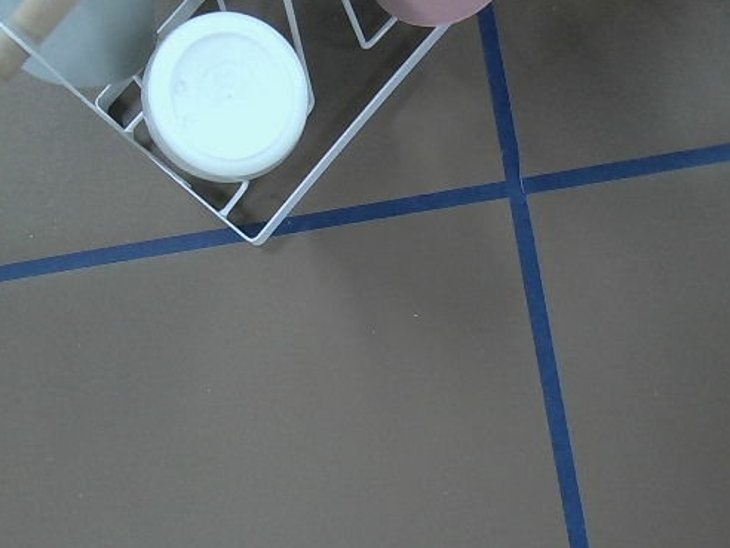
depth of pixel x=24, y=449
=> 39.9 centimeters.
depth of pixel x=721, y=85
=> 39.8 centimeters.
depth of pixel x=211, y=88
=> 24.7 centimeters.
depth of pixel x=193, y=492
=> 38.9 centimeters.
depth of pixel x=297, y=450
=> 38.8 centimeters.
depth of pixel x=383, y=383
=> 39.0 centimeters.
